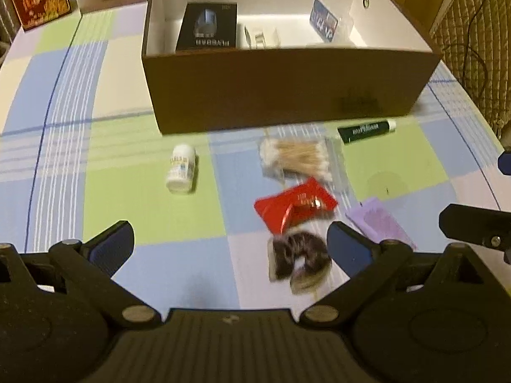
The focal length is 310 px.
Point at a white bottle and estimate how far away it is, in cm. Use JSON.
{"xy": [181, 168], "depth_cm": 31.2}
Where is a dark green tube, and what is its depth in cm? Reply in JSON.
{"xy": [364, 131], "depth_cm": 36.7}
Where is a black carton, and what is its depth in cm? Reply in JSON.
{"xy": [207, 26], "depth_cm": 41.4}
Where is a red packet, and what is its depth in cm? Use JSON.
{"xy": [295, 203], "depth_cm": 28.3}
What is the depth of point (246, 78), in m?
0.30
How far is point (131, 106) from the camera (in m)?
0.39
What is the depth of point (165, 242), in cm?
29.3
